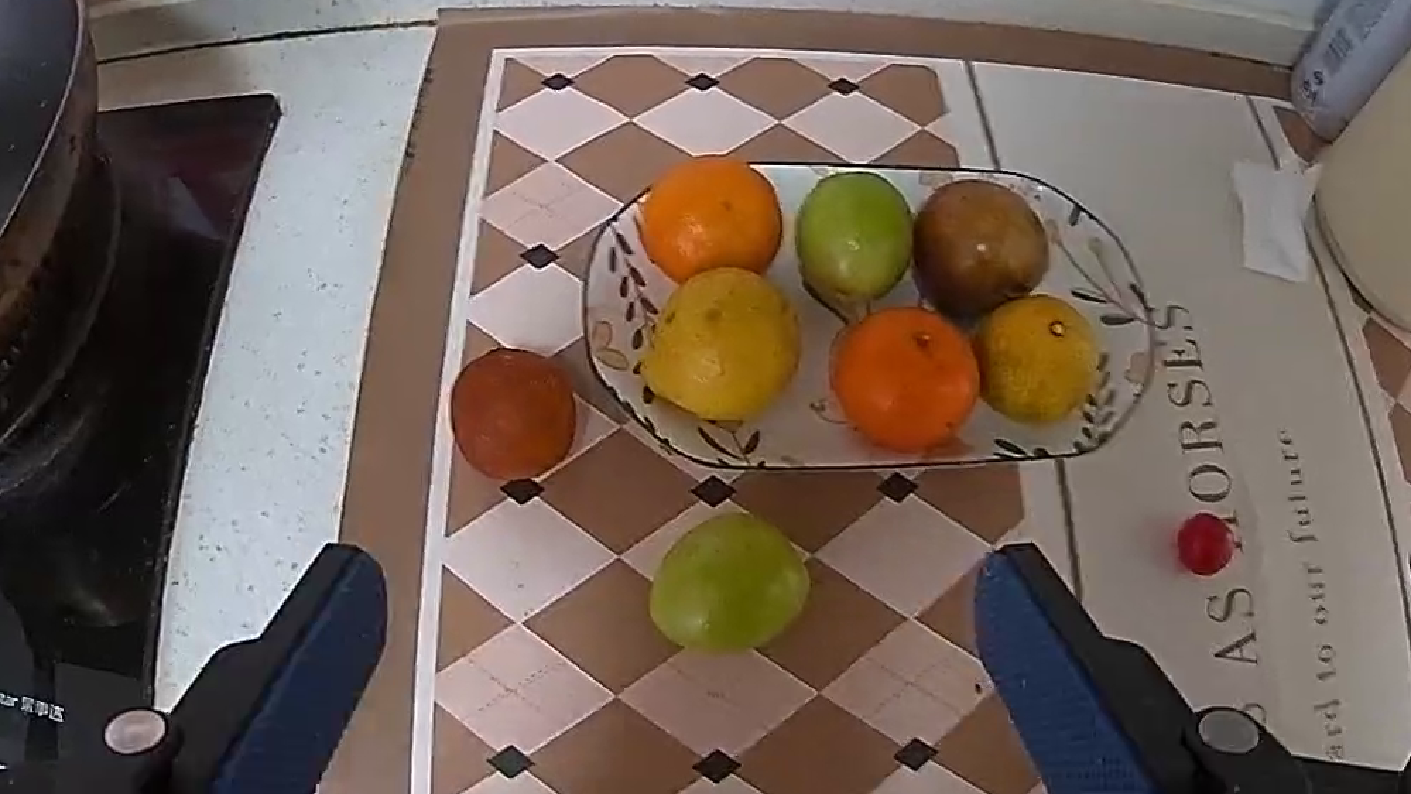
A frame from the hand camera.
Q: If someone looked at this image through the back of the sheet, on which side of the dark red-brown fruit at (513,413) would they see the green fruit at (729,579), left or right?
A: Left
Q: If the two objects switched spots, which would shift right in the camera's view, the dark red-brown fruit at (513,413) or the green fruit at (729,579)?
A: The dark red-brown fruit
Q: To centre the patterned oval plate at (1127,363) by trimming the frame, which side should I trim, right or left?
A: Left
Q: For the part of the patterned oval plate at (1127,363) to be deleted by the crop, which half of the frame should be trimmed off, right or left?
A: Right
